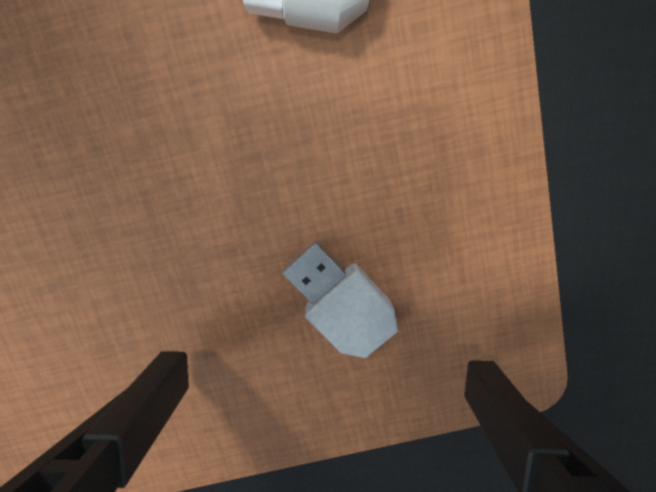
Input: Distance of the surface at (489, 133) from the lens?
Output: roughly 98 mm
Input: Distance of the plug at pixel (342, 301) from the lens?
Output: roughly 99 mm
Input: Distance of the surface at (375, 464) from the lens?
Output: roughly 122 mm
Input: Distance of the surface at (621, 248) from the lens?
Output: roughly 107 mm
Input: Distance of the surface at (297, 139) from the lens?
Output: roughly 97 mm
